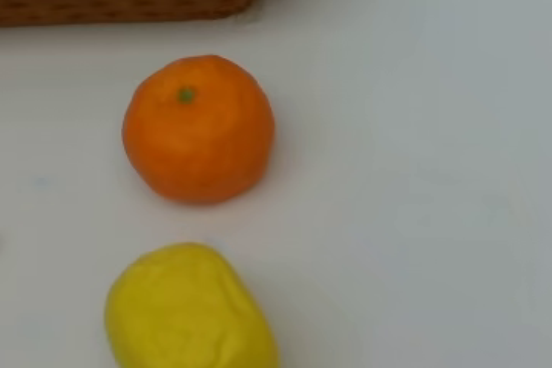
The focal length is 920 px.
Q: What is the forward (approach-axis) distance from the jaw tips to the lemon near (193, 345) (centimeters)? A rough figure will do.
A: 19 centimeters in the pointing direction.
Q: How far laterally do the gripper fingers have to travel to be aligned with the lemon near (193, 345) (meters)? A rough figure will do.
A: 0.05 meters to the left, roughly.
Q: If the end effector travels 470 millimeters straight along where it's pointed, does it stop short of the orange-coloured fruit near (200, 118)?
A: no
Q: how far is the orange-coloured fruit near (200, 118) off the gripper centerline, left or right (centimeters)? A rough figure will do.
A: Probably 5 centimeters to the left.
